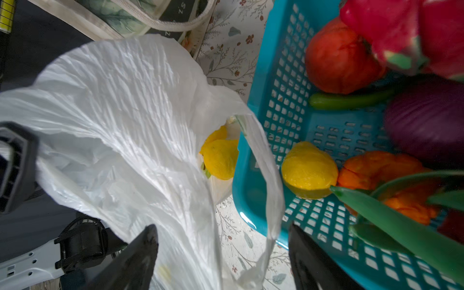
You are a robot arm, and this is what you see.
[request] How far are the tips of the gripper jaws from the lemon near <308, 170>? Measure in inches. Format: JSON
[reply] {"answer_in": 4.6}
